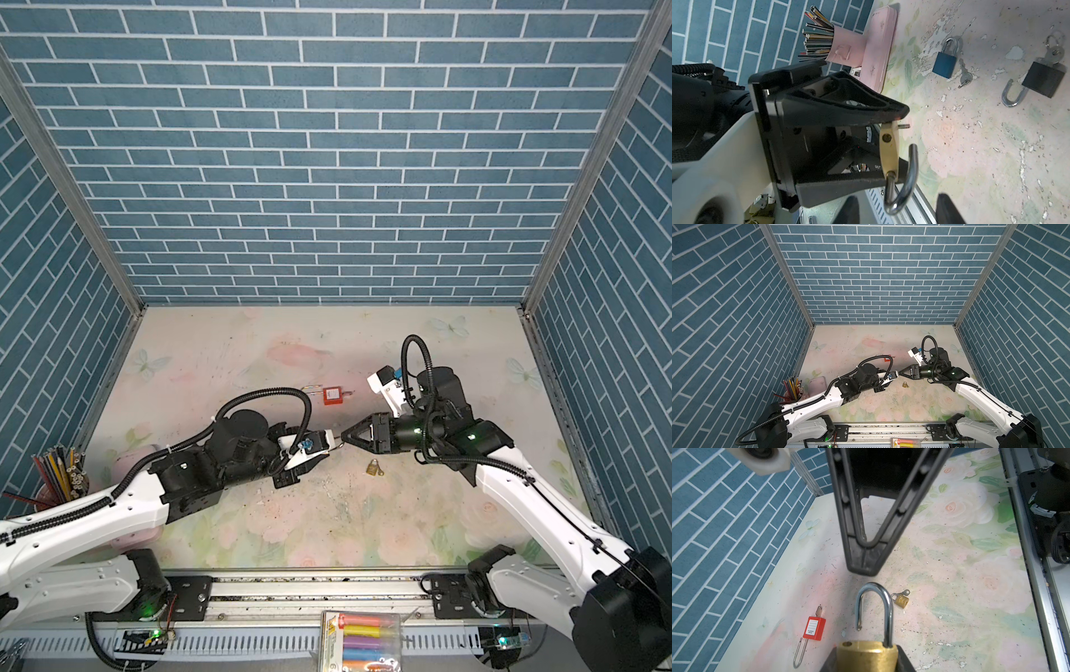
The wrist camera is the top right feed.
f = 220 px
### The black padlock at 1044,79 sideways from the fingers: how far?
right by 16.5 cm

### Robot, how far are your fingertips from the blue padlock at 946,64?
around 28.7 cm

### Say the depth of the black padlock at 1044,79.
around 23.7 cm

